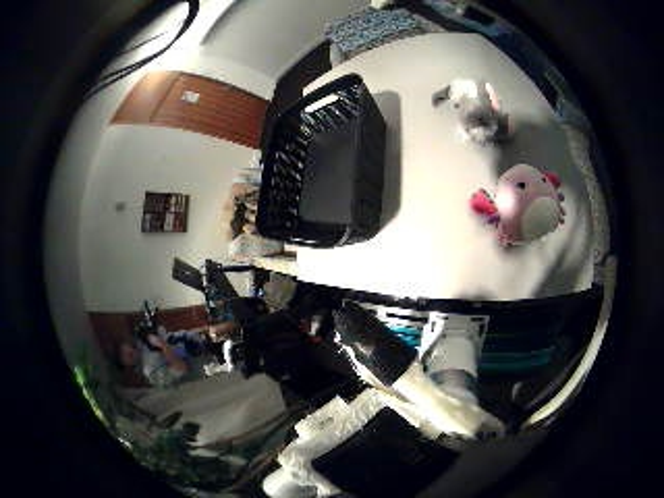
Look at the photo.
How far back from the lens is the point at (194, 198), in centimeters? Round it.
The point at (194, 198) sits about 174 centimeters away.
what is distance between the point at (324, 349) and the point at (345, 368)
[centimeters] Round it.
Approximately 26 centimeters.
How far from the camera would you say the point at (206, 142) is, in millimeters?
1745 millimeters.
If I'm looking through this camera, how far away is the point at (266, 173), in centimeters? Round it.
Approximately 38 centimeters.
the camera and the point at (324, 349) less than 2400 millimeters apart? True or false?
true
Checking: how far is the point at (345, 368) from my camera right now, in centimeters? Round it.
Roughly 117 centimeters.
